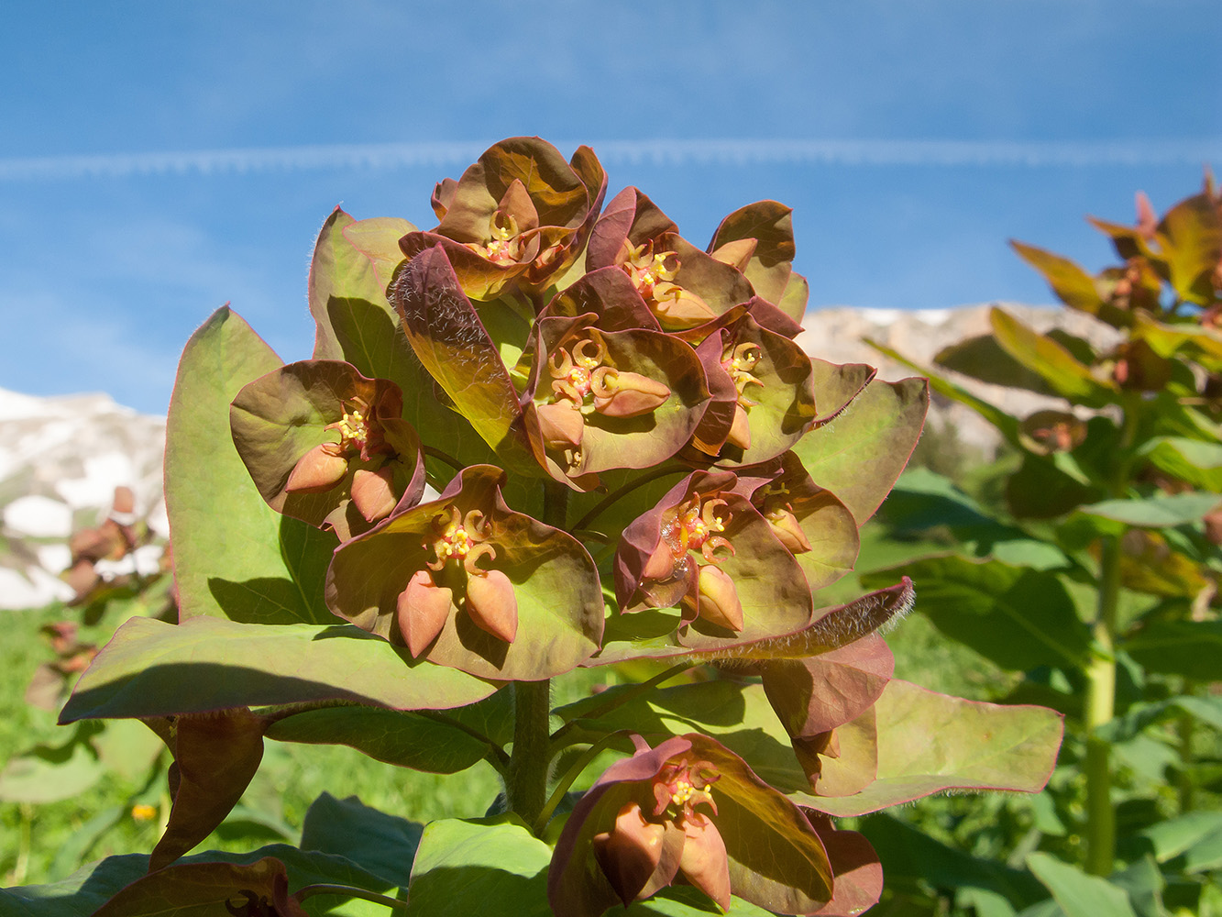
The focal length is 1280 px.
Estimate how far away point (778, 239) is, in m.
0.15
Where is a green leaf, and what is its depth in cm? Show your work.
Position in the image: (254, 669)
Opposite edges: (89, 669), (492, 688)
Size in pixels = √((492 - 89)² + (688 - 669)²) = 403 px
Real size ≈ 3.8 cm
Distance from the camera = focal length × real size / size in pixels = 1280 × 3.8 / 403 = 12.1 cm
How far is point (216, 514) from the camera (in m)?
0.15
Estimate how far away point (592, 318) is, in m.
0.13
